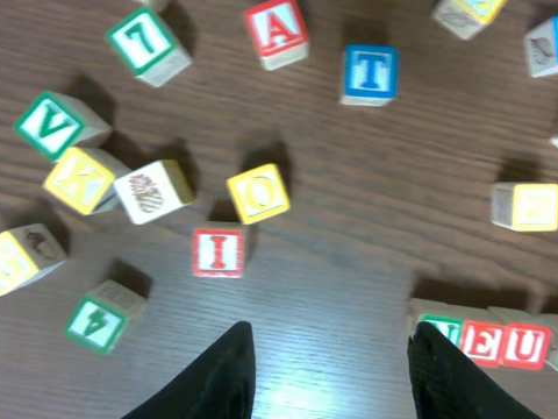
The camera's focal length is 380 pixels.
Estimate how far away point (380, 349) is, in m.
0.276
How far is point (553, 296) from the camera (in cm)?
28.1
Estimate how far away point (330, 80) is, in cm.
25.2
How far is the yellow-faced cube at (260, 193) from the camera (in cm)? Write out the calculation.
Actual size ≈ 3.1 cm
Edge pixels: (234, 203), (282, 185)
Apparent size = √((282 − 234)² + (203 − 185)²) = 51 px
Distance = focal length × actual size / apparent size = 380 × 3.1 / 51 = 23.1 cm
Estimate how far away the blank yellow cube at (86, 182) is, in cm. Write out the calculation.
Actual size ≈ 3.8 cm
Edge pixels: (71, 206), (107, 153)
Apparent size = √((107 − 71)² + (206 − 153)²) = 64 px
Distance = focal length × actual size / apparent size = 380 × 3.8 / 64 = 22.6 cm
